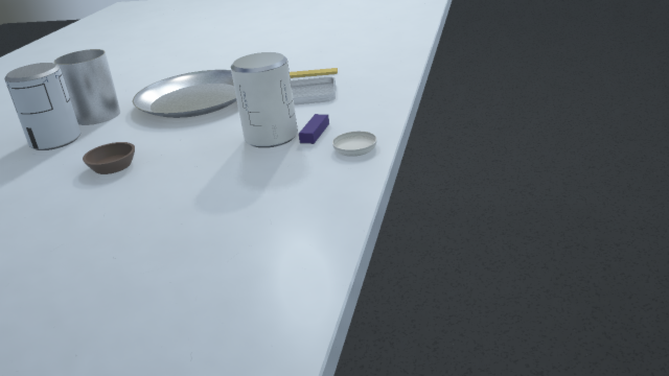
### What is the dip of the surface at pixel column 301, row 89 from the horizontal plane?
2°

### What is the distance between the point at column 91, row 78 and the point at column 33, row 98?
10 centimeters

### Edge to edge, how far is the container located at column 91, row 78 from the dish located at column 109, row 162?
14 centimeters

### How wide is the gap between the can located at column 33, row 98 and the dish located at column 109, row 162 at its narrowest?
9 centimeters

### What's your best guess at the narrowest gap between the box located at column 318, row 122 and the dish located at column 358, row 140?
3 centimeters

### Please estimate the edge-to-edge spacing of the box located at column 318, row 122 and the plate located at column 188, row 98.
15 centimeters

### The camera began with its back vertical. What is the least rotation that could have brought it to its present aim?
28°

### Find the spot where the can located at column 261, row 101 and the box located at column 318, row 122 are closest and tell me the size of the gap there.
1 centimeter

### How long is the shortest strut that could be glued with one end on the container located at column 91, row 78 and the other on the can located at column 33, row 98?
2 centimeters

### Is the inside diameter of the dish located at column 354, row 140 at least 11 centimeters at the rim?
no

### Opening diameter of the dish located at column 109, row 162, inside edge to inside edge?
6 centimeters

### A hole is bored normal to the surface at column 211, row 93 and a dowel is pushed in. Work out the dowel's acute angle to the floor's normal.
0°

